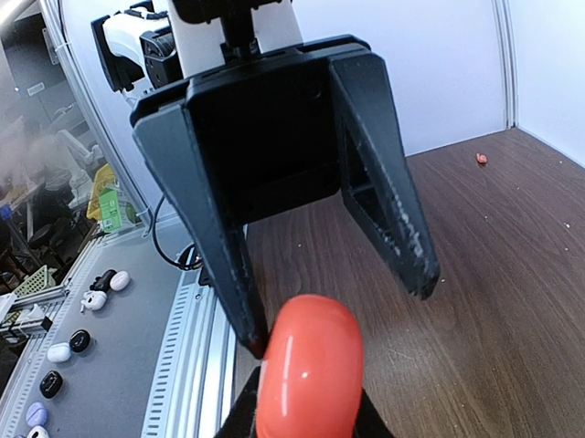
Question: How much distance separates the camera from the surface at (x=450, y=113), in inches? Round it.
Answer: approx. 27 inches

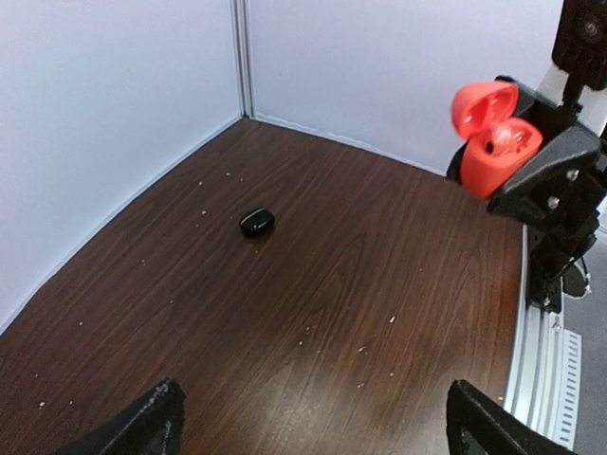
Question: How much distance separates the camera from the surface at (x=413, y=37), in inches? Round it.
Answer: approx. 20 inches

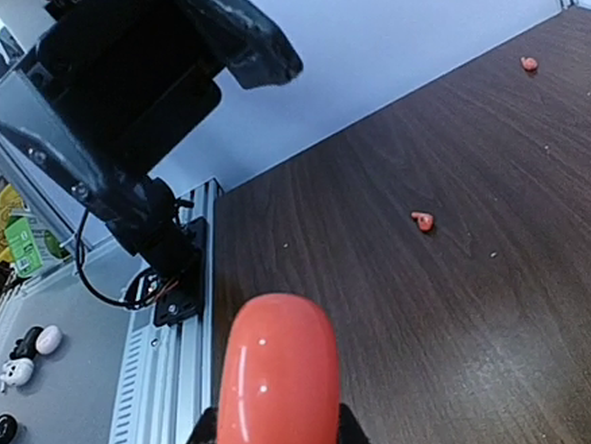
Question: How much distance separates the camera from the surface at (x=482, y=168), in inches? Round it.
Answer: approx. 18 inches

